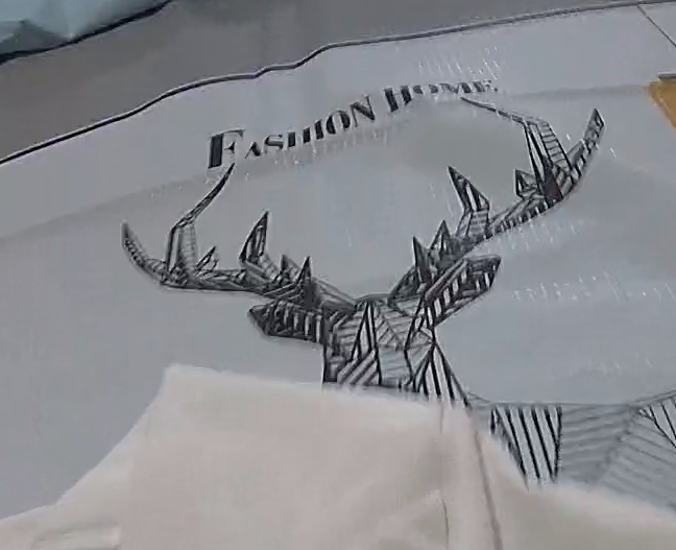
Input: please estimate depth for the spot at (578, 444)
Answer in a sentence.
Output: Along the camera's viewing axis, the spot at (578, 444) is 186 mm out.
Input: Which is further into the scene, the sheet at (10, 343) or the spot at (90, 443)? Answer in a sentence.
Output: For the sheet at (10, 343) versus the spot at (90, 443), the deeper object is the sheet at (10, 343).
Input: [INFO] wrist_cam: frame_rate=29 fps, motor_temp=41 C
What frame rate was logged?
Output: The logged frame rate was 29 fps.
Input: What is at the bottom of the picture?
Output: It is a piece of cream-white fabric.
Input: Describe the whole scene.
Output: A pale grey surface printed with a geometric, striped deer and the words "Fashion Home" fills most of the view. A cream-white piece of fabric lies across the bottom and covers part of the deer. A bit of light blue material shows in the top left corner, and something yellow-orange is at the right edge.
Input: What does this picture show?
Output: It shows a pale surface with a black line-art deer and lettering printed on it, partly covered by light-coloured cloth.
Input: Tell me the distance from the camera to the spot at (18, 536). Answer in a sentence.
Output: The distance from the camera to the spot at (18, 536) is 208 mm.
